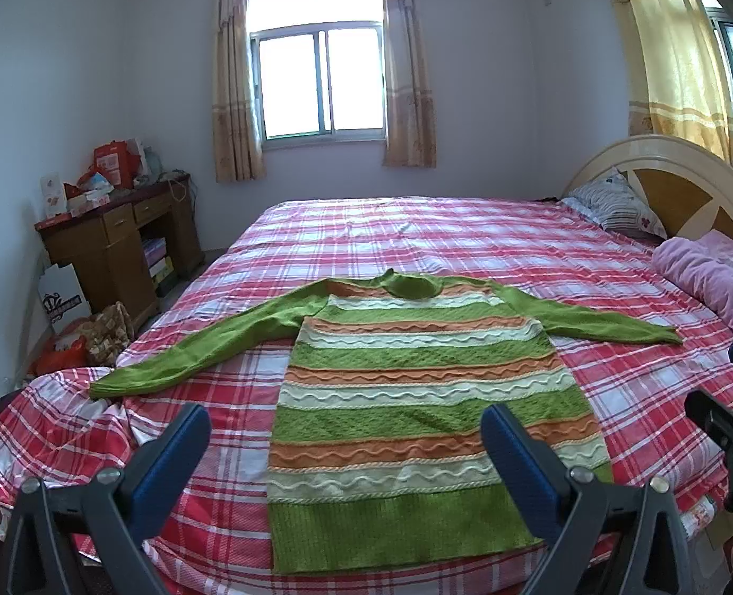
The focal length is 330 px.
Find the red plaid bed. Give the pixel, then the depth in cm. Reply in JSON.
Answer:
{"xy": [458, 237], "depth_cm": 98.3}

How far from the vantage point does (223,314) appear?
1.826ft

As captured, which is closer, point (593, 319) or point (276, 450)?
point (276, 450)

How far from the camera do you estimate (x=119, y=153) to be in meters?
1.56

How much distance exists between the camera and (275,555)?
221mm

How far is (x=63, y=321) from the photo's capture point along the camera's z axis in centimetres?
121.9

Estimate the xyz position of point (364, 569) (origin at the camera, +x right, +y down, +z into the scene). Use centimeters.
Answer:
(0.4, 24.6, 21.9)

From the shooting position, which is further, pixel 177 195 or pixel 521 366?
pixel 177 195

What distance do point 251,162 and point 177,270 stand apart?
3.153 ft

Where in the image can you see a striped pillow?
[612,205]

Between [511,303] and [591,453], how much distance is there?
346 millimetres

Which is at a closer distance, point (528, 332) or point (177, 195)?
point (528, 332)

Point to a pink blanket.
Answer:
(718, 280)

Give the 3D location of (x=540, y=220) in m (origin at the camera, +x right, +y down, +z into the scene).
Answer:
(0.770, -0.344, 1.256)

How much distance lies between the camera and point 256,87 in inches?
77.13

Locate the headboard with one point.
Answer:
(670, 184)

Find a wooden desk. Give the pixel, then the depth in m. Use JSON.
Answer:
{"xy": [113, 237], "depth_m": 1.279}

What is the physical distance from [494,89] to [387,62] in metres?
0.84

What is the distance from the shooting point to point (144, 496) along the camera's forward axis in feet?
0.19

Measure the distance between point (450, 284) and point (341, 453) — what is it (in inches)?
17.43

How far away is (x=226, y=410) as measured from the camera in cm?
36.0

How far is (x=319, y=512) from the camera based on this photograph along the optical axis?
0.853ft
